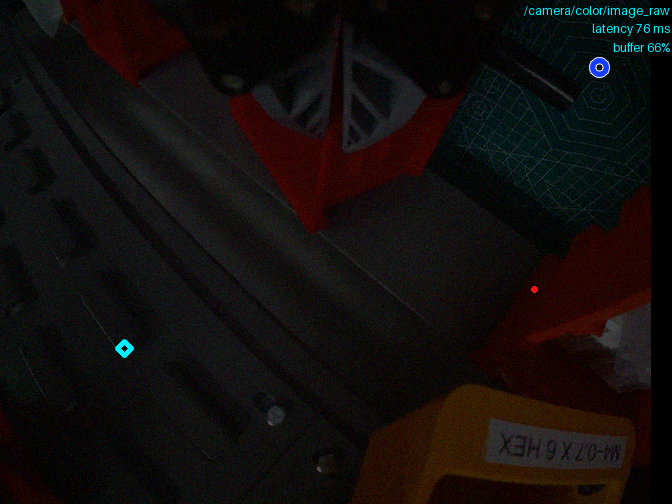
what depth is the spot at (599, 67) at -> 13.0 centimeters
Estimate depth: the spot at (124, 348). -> 15.1 centimeters
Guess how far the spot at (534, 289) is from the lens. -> 13.7 centimeters
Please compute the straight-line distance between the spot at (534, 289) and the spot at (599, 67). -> 13.4 centimeters
